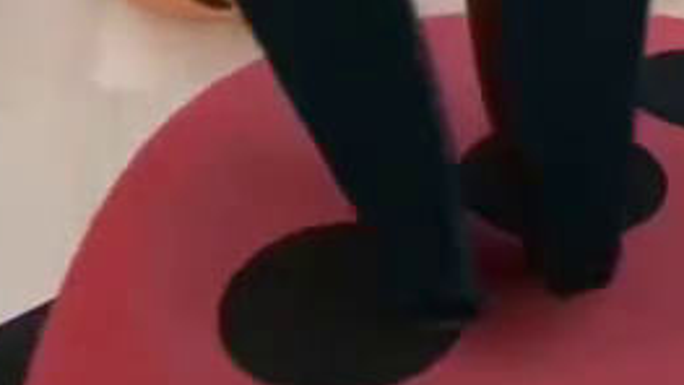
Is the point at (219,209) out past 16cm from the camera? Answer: nope
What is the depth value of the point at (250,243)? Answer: 6.9cm
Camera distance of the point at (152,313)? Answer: 6.8cm
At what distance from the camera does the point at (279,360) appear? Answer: 6.2cm
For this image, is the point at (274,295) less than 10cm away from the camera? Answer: yep
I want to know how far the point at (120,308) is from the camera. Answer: 7.0cm
